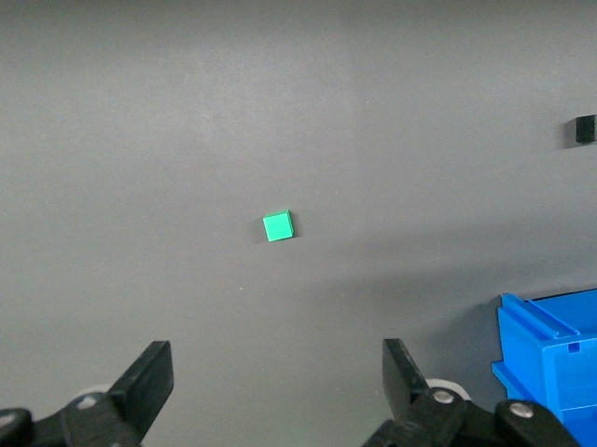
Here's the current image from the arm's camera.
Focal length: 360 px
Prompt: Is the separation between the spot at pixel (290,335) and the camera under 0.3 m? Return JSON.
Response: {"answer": false}

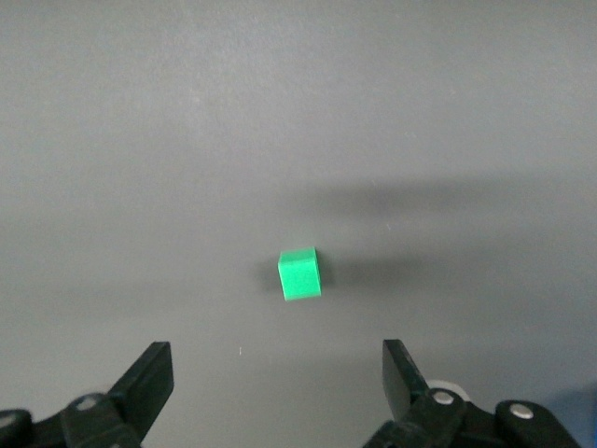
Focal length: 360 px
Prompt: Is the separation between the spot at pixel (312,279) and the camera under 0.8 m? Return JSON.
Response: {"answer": true}

